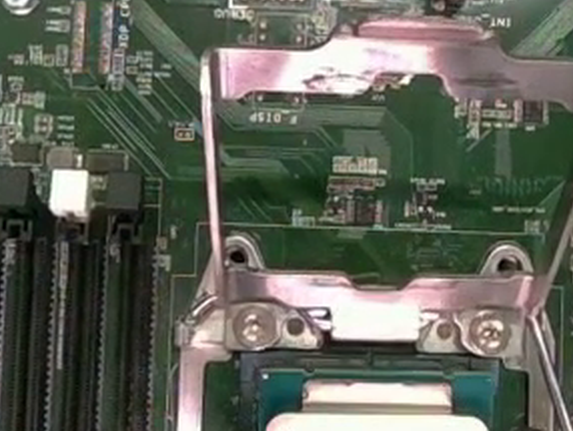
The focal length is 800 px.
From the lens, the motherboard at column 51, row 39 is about 0.16 m away.
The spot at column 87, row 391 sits 0.16 m from the camera.
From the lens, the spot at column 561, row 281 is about 0.16 m away.
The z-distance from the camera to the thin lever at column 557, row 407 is 0.16 m.
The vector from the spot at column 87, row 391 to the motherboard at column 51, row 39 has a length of 0.07 m.
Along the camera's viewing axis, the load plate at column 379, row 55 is 0.11 m out.
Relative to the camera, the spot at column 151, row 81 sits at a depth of 0.16 m.
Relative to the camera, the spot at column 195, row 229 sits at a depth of 0.16 m.
